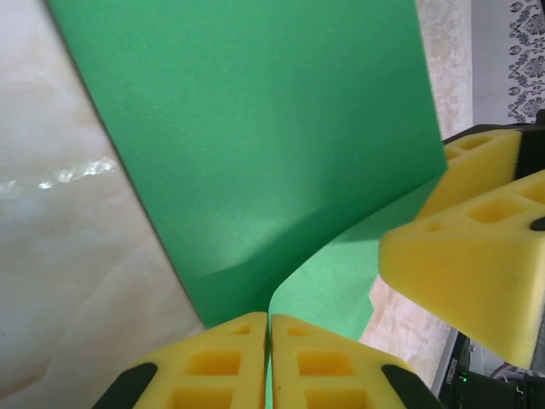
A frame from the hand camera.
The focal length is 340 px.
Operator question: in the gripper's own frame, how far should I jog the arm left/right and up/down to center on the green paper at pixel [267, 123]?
0.1 cm left / 5.3 cm up.
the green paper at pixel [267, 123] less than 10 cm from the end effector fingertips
Yes.
